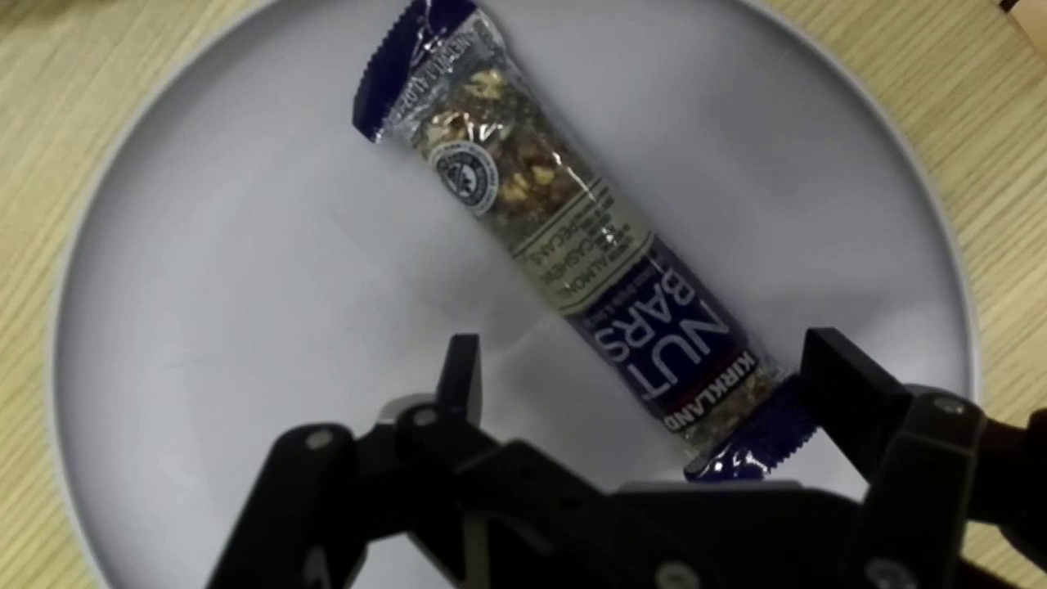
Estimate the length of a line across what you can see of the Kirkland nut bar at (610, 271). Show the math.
Physical span ≈ 16.0 cm
Opposite edges: (387, 35), (786, 456)
Apparent span = √((786 − 387)² + (456 − 35)²) = 580 px
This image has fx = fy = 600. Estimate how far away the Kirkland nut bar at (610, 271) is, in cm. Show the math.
Depth = focal length × physical span / apparent span = 600 × 16.0 / 580 = 16.6 cm
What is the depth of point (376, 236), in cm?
17.7
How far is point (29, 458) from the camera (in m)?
0.193
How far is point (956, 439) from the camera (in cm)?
9.9
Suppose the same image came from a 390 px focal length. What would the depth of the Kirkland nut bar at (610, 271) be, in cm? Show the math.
Depth = focal length × physical span / apparent span = 390 × 16.0 / 580 = 10.8 cm
